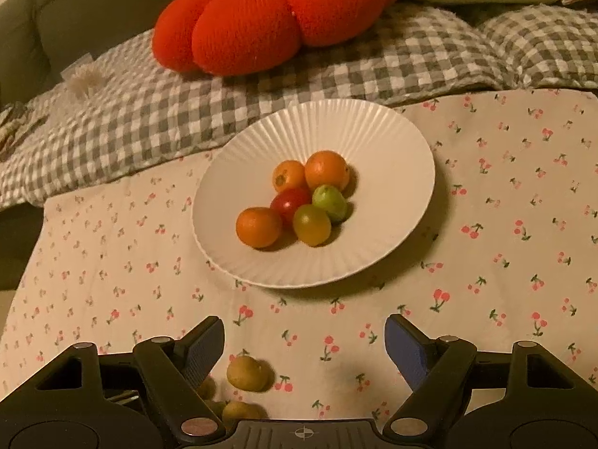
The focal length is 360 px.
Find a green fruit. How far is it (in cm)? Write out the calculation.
Location: (327, 197)
Endpoints: (316, 189), (346, 215)
Size in pixels = sqrt((346 - 316)**2 + (215 - 189)**2) = 40 px
Physical size ~ 3.3 cm
Depth = focal length * physical size / size in pixels = 360 * 3.3 / 40 = 29.7 cm
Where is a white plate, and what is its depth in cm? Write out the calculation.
Location: (391, 156)
Endpoints: (195, 238), (430, 149)
Size in pixels = sqrt((430 - 195)**2 + (238 - 149)**2) = 251 px
Physical size ~ 21.2 cm
Depth = focal length * physical size / size in pixels = 360 * 21.2 / 251 = 30.4 cm
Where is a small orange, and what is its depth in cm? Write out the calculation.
Location: (258, 226)
Endpoints: (235, 228), (282, 228)
Size in pixels = 282 - 235 = 47 px
Physical size ~ 3.7 cm
Depth = focal length * physical size / size in pixels = 360 * 3.7 / 47 = 28.3 cm
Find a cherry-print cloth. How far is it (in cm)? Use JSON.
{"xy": [545, 236], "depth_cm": 24.4}
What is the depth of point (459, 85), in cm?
33.7
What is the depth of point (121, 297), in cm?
33.6
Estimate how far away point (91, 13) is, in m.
0.74
